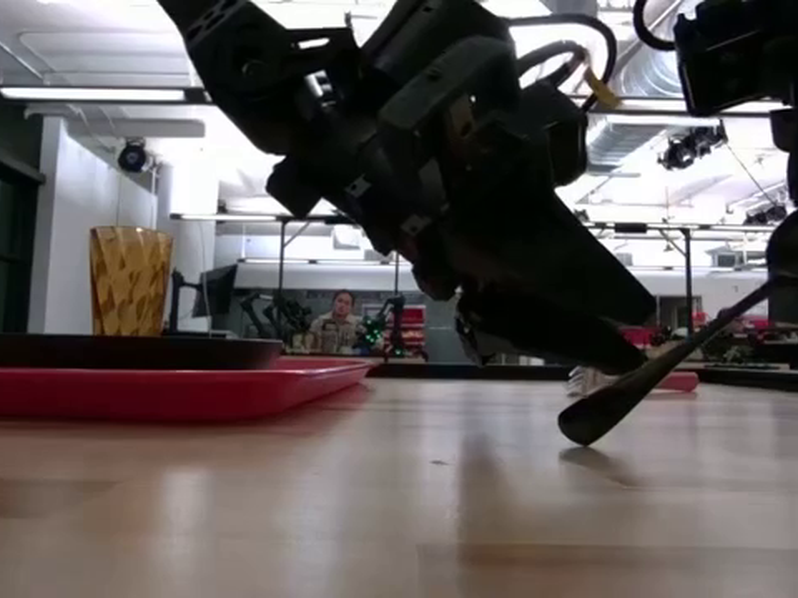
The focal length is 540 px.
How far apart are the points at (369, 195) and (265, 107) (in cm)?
8.4
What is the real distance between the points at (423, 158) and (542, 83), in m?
0.096
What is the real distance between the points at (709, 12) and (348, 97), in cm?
19.9
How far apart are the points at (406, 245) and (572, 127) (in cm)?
9.9
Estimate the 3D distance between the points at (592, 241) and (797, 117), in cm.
14.0
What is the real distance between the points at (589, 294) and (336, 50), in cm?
18.3
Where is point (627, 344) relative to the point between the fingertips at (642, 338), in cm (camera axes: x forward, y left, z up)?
2.1, -0.4, -0.4
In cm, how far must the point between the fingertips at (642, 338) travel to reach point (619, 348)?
2.2
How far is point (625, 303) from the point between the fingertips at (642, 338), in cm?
2.6
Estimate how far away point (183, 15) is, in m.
0.317
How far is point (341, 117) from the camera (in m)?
0.294
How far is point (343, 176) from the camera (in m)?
0.281
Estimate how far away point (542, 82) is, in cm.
26.3
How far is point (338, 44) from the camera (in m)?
0.283
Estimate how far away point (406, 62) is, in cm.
28.6
